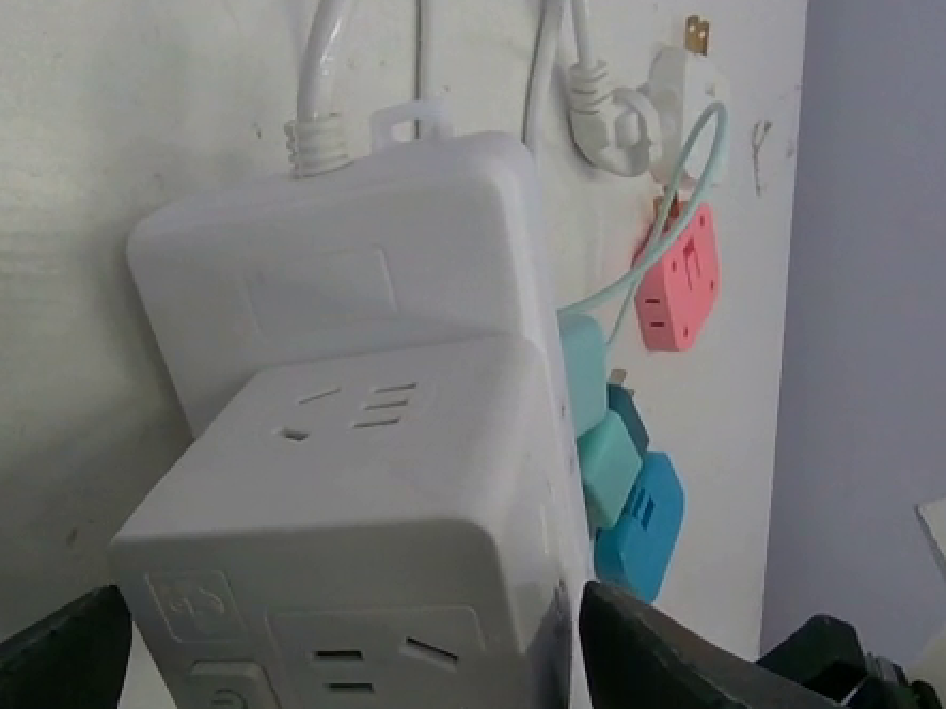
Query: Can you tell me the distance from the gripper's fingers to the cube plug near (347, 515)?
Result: 45 millimetres
